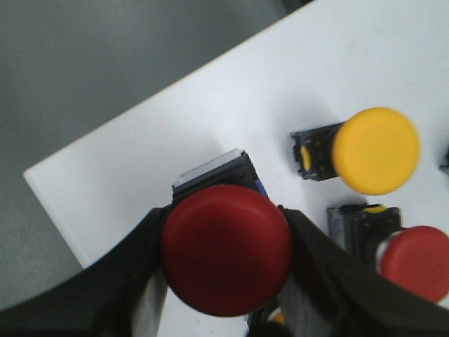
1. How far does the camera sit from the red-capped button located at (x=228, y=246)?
9.8 centimeters.
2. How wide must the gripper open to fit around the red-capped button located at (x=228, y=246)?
3.8 centimeters.
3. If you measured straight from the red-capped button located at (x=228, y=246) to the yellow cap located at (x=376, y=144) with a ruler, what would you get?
8.8 centimeters.
